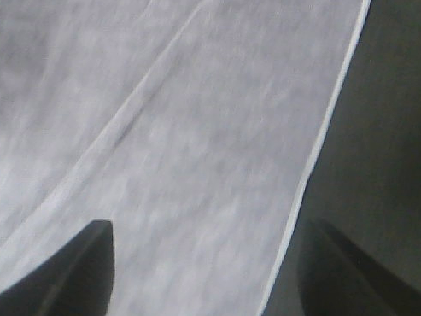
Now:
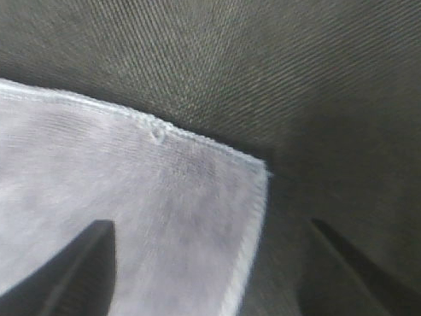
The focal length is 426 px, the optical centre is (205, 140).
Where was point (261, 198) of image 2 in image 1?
out of view
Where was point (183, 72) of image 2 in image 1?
out of view
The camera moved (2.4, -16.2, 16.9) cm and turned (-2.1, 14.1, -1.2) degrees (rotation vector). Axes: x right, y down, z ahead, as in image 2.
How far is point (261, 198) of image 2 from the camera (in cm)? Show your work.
In image 1: out of view, so can't triangulate
Estimated depth ≈ 16.9 cm
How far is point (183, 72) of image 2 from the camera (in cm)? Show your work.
In image 1: out of view, so can't triangulate
Estimated depth ≈ 16.7 cm
